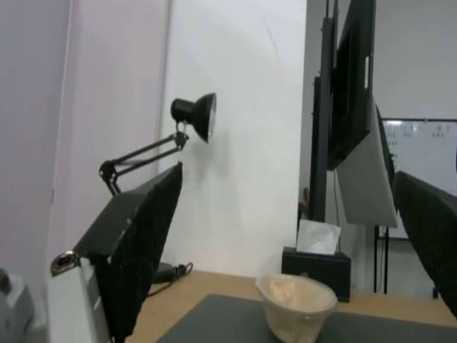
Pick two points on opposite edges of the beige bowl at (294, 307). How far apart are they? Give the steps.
Real size: about 14.3 cm
Edges: (256, 284), (322, 324)
Size in the image = sqrt((322 - 256)^2 + (324 - 284)^2) = 77 px
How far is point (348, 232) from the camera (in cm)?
293.0
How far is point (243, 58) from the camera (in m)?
1.028
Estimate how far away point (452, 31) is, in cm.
285.2
